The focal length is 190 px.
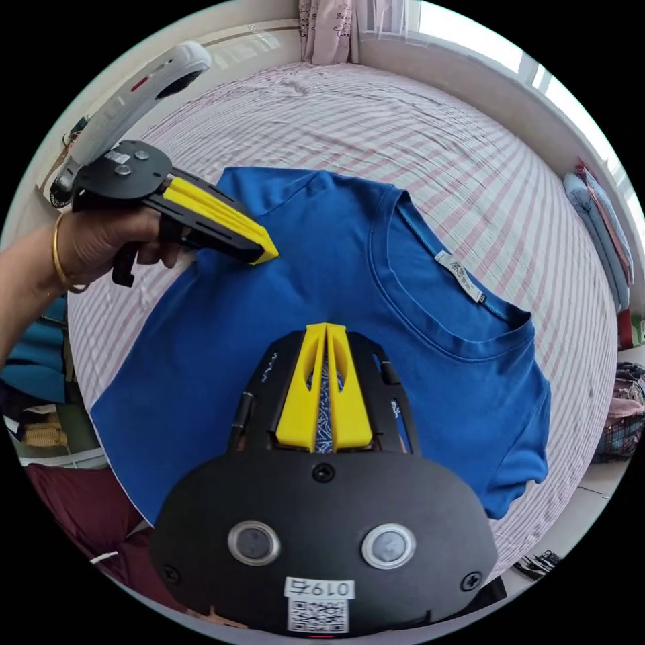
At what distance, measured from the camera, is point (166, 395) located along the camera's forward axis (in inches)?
6.13

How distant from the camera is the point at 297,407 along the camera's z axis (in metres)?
0.069

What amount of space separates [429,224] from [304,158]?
0.694 ft

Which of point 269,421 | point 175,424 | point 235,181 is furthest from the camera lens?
point 235,181

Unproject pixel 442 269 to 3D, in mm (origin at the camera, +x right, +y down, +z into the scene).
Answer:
(121, -59, 165)

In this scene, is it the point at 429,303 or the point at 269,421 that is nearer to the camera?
the point at 269,421

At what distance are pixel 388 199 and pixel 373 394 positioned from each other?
0.197 metres

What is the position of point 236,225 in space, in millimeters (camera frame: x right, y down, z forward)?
(-70, -81, 129)

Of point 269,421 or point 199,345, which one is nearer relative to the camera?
point 269,421

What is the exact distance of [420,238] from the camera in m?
0.172

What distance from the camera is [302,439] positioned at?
5.8 cm

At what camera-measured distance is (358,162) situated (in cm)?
21.0

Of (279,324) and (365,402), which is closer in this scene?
(365,402)

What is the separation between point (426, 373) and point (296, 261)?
6.27 inches

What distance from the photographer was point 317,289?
16.9cm

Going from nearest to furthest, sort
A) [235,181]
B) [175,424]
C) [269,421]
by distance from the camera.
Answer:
[269,421] → [175,424] → [235,181]

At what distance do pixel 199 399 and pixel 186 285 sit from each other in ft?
0.410

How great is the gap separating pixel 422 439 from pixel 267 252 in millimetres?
221

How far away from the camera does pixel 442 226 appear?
17.6 cm

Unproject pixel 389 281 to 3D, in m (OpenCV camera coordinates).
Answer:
(0.061, -0.041, 0.165)

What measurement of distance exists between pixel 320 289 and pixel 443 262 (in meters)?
0.130

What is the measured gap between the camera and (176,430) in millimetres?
149

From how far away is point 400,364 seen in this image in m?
0.152
